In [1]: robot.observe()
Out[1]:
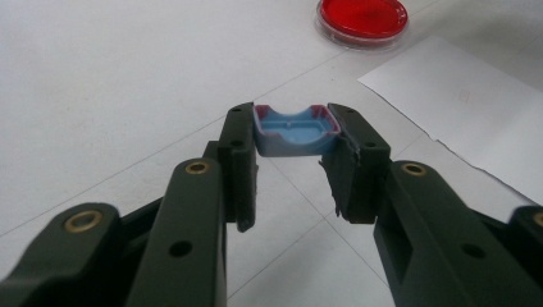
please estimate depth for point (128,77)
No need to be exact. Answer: ~20 centimetres
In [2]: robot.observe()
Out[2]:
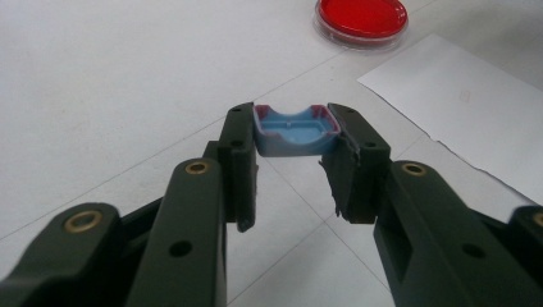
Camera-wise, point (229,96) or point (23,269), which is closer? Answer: Point (23,269)
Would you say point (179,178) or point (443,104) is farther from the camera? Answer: Point (443,104)
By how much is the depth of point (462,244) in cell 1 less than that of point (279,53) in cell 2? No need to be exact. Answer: 16 centimetres
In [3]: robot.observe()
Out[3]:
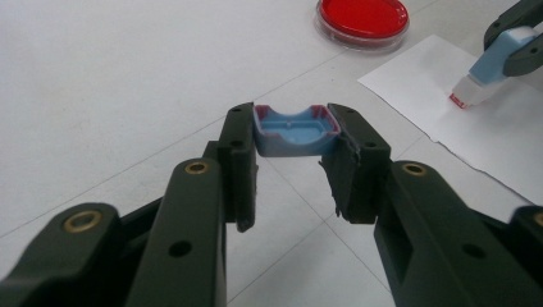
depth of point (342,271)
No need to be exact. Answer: ~13 centimetres
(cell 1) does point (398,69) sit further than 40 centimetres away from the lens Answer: Nope
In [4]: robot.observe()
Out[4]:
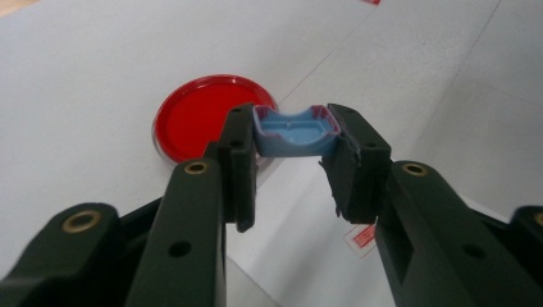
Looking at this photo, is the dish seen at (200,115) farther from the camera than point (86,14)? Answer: Nope
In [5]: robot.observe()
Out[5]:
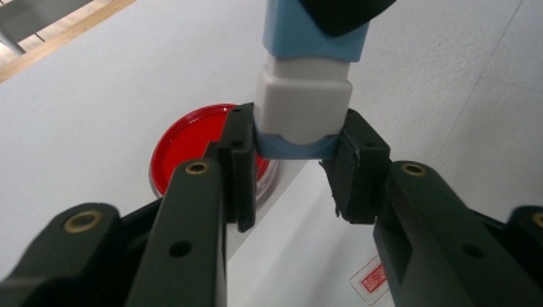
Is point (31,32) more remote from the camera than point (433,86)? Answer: Yep
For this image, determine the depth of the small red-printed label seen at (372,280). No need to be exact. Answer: ~12 centimetres
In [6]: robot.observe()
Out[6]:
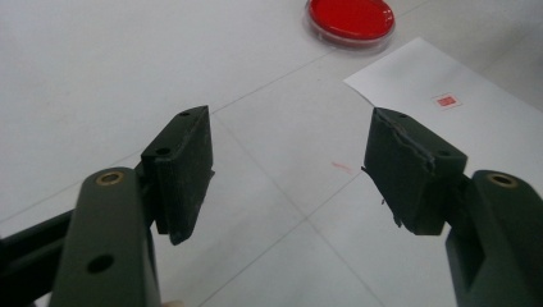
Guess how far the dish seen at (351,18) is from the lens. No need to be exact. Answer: ~24 centimetres
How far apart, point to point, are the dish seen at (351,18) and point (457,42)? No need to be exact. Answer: ~11 centimetres
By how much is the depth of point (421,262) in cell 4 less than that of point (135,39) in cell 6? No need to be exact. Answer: 16 centimetres
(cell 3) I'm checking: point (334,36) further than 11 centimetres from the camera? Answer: Yep
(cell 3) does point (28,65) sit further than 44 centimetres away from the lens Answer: Nope
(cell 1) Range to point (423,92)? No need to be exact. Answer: ~20 centimetres
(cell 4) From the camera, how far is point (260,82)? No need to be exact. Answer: ~21 centimetres
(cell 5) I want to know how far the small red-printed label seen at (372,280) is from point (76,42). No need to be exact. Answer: ~37 centimetres
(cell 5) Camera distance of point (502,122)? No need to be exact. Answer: ~16 centimetres
